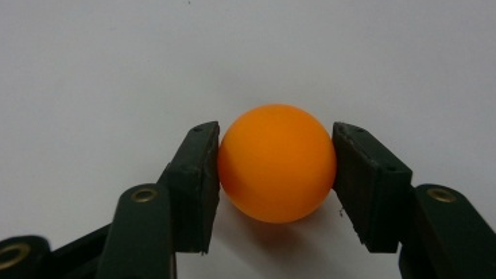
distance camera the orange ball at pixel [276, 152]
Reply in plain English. Looking through the camera, the orange ball at pixel [276, 152] is about 77 millimeters away.
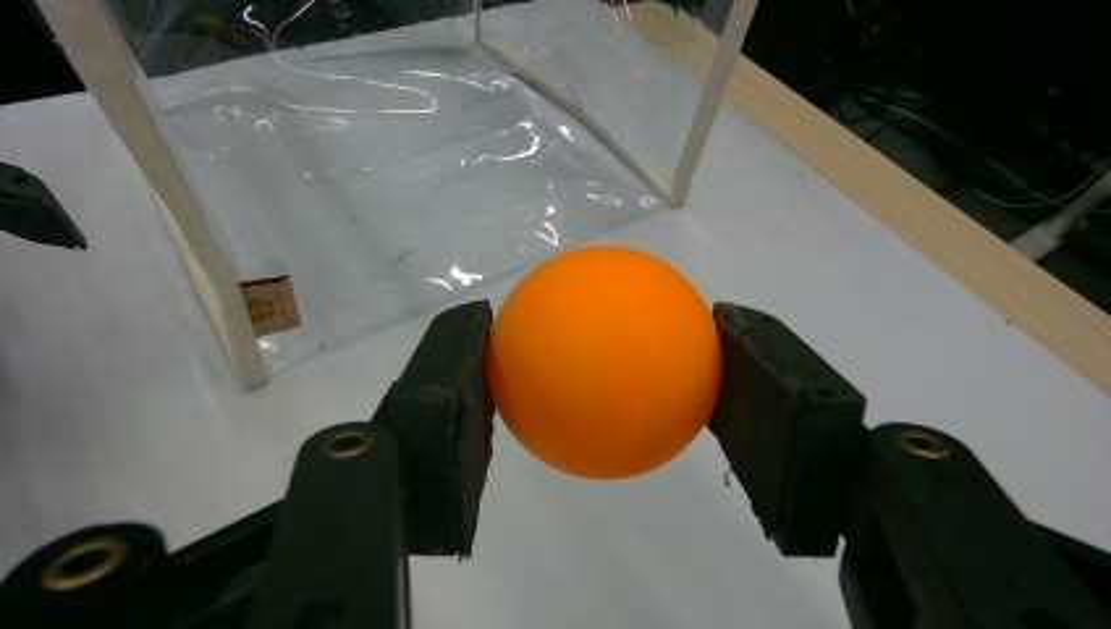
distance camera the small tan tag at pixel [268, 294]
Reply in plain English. Looking through the camera, the small tan tag at pixel [268, 294] is about 208 millimeters away.
